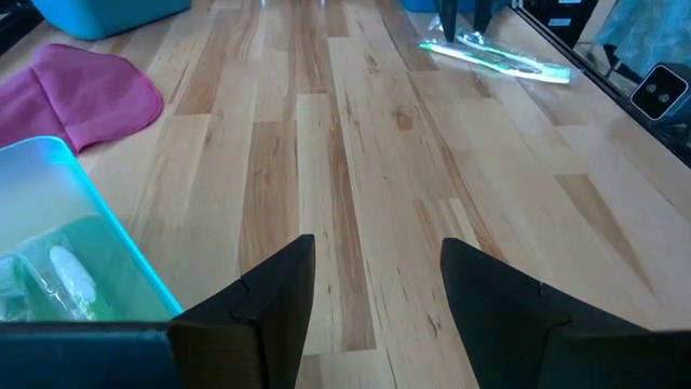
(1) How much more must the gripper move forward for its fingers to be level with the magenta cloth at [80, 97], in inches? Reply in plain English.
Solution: Counting only the direction the gripper points, the magenta cloth is ahead of the jaw tips by 11 inches.
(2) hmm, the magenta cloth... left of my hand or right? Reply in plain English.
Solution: The magenta cloth lies to the gripper's left.
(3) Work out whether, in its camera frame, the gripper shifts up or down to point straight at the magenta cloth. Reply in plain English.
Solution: In my own camera frame, to point at the magenta cloth I have to go up.
